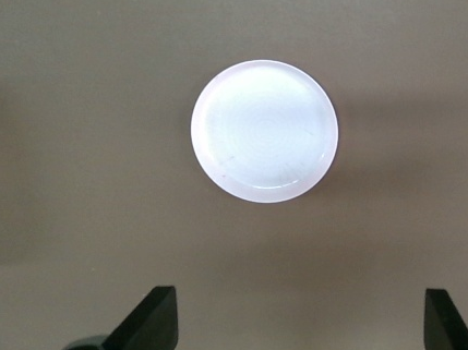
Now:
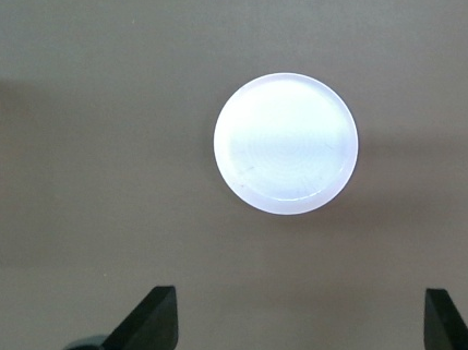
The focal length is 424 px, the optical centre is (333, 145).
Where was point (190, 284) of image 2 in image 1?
[179, 273]
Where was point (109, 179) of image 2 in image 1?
[89, 175]
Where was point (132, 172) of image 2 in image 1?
[111, 168]
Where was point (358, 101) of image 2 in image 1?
[336, 85]
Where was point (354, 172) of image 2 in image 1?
[335, 158]
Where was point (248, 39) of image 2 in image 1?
[219, 26]
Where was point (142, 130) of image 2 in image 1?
[117, 124]
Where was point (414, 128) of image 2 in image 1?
[394, 109]
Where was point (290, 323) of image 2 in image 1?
[281, 306]
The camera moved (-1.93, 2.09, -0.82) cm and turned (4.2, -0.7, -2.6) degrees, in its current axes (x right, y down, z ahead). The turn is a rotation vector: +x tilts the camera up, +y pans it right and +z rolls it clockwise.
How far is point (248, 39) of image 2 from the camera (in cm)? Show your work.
Match in image 1: (219, 26)
Lens distortion: small
With the camera's turn undone = (219, 26) rotated by (-4.2, 0.7, 2.6) degrees = (231, 54)
Parallax in x = 231 - 248 = -17 px
Pixels from centre = 231 - 333 = -102 px
Depth = (focal length · move right - pixels from centre · move ahead) / parallax = (424 · (-1.93) - (-102) · (-0.82)) / (-17) = (-818.32 - 83.64) / (-17) = -901.96 / (-17) = 53.1 cm
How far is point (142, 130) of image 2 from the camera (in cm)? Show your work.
Match in image 1: (117, 124)
Lens distortion: small
With the camera's turn undone = (117, 124) rotated by (-4.2, 0.7, 2.6) degrees = (124, 146)
Parallax in x = 124 - 142 = -18 px
Pixels from centre = 124 - 333 = -209 px
Depth = (focal length · move right - pixels from centre · move ahead) / parallax = (424 · (-1.93) - (-209) · (-0.82)) / (-18) = (-818.32 - 171.38) / (-18) = -989.7 / (-18) = 55.0 cm
